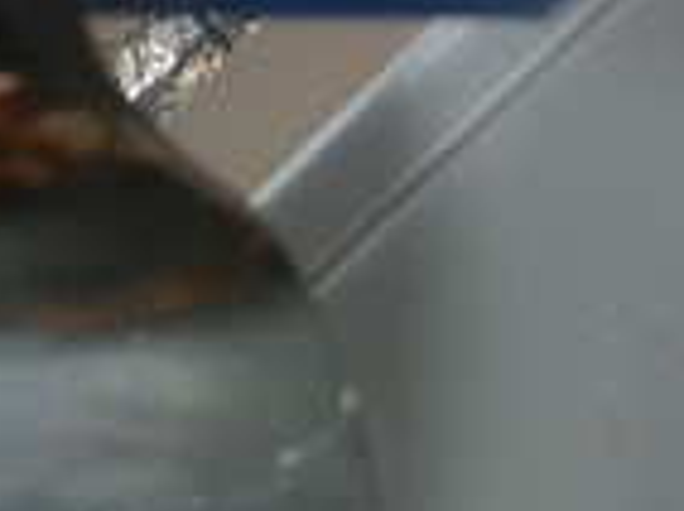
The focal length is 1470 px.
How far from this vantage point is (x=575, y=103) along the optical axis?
129mm

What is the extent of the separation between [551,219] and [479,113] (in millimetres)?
11

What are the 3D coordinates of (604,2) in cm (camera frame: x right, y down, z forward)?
(2.2, -2.1, 12.8)

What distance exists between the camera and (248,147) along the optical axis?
5.17 inches

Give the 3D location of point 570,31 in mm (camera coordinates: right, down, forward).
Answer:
(19, -19, 128)

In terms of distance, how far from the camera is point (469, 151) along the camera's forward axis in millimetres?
129

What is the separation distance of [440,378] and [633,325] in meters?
0.02

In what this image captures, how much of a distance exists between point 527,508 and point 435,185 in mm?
32

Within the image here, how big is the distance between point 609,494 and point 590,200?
28mm

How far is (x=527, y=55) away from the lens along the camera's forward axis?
12.8cm

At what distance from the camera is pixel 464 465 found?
136mm

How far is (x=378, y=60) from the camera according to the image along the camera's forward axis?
12.9 centimetres

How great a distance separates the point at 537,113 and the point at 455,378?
25 millimetres

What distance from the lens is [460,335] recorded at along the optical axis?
0.13m

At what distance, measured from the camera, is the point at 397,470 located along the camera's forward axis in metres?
0.14

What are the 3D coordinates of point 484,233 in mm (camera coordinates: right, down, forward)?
(12, -2, 131)

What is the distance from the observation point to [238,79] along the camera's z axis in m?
0.14
